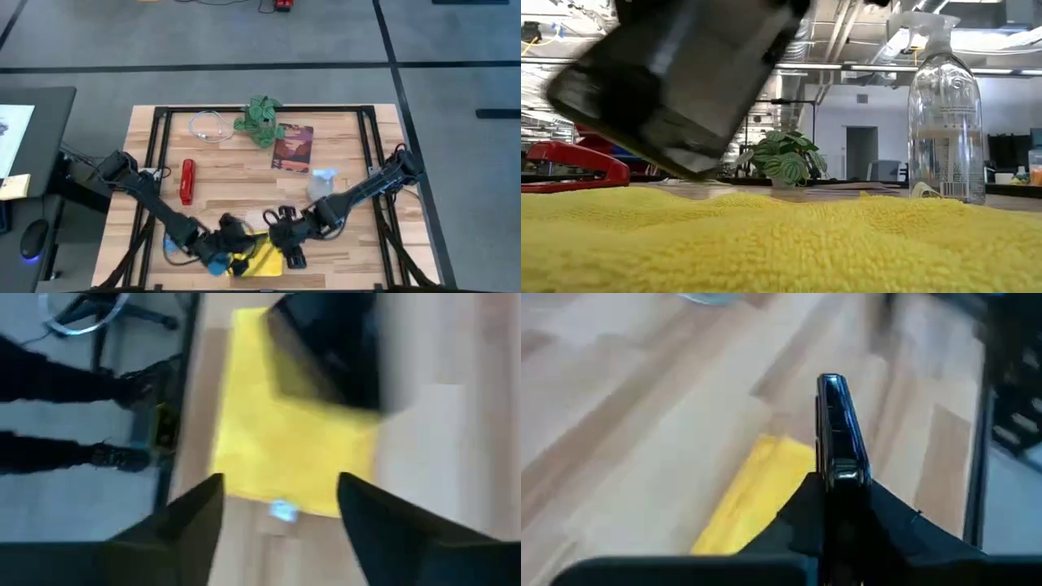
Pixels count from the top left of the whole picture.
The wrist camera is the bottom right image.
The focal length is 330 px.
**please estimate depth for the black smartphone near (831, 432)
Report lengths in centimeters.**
Depth: 10.1 centimeters.

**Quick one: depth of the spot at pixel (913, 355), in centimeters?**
Roughly 39.7 centimeters from the viewpoint.

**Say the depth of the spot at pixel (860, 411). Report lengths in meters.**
It's about 0.331 meters away.

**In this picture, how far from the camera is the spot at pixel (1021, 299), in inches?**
About 16.9 inches from the camera.

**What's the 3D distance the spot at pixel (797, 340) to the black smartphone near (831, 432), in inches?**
I get 11.0 inches.

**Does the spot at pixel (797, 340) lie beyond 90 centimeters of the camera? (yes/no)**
no

